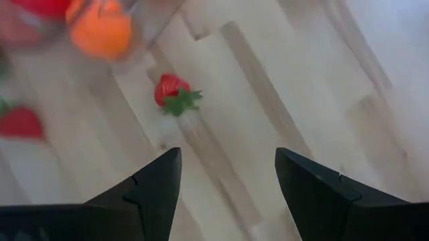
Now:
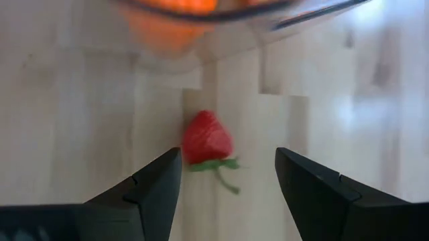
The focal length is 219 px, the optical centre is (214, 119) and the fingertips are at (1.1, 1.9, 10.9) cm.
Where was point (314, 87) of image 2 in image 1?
[233, 12]
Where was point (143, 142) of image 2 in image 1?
[141, 113]
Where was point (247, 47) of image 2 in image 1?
[170, 17]
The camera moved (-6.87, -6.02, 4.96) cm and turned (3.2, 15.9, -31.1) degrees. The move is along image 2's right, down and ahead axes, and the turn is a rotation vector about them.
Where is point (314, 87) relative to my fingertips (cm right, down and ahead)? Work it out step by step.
Match in image 1: (233, 12)
Lens distortion: small
Without the rotation = (233, 12) rotated by (-3.2, -15.9, 31.1) degrees = (223, 36)
Parallax in x = 223 - 314 = -91 px
Pixels from centre = 223 - 214 = 9 px
Depth = (focal length × move right - pixels from centre × move ahead) / parallax = (219 × (-6.87) - 9 × 4.96) / (-91) = (-1504.53 - 44.64) / (-91) = -1549.17 / (-91) = 17.0 cm
Right of the camera = (x - centre x) × depth / focal length = (314 - 214) × 17.0 / 219 = 7.8 cm
Down from the camera = (y - centre y) × depth / focal length = (87 - 119) × 17.0 / 219 = -2.5 cm
Offset = (right, down, depth) - fingertips = (7.8, -2.5, 17.0) - (1.1, 1.9, 10.9) = (6.7, -4.4, 6.1) cm
Would the fingertips close on that exact spot? no
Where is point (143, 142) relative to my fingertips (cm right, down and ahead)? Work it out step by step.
Match in image 1: (141, 113)
Lens distortion: small
Without the rotation = (141, 113) rotated by (-3.2, -15.9, 31.1) degrees = (81, 65)
Parallax in y = 65 - 142 = -77 px
Pixels from centre = 65 - 119 = -54 px
Depth = (focal length × move down - pixels from centre × move ahead) / parallax = (219 × (-6.02) - (-54) × 4.96) / (-77) = (-1318.38 - (-267.84)) / (-77) = -1050.54 / (-77) = 13.6 cm
Right of the camera = (x - centre x) × depth / focal length = (143 - 214) × 13.6 / 219 = -4.4 cm
Down from the camera = (y - centre y) × depth / focal length = (142 - 119) × 13.6 / 219 = 1.4 cm
Offset = (right, down, depth) - fingertips = (-4.4, 1.4, 13.6) - (1.1, 1.9, 10.9) = (-5.5, -0.5, 2.7) cm
Would the fingertips close on that exact spot? no
